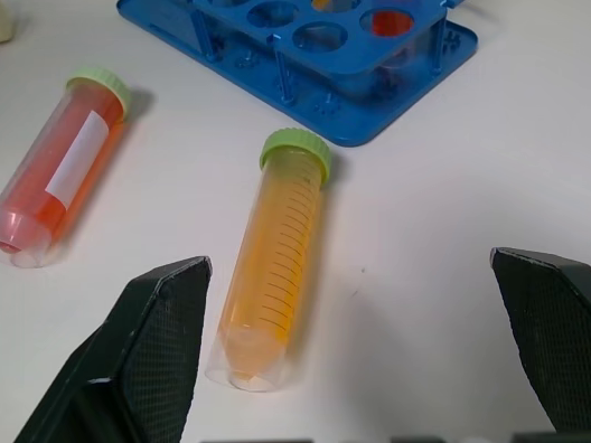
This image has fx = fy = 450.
Q1. How long is the yellow tube at pixel (273, 263)? I need it in mm.
A1. 117 mm

Q2. Tell me the distance from the viewpoint to the yellow tube at pixel (273, 263). I need it in mm.
A2. 173 mm

Q3. Estimate the physical length of the red tube at pixel (58, 166) from the picture. I need it in mm.
A3. 114 mm

Q4. I'd like the distance from the camera to the red tube at pixel (58, 166). I need it in mm.
A4. 216 mm

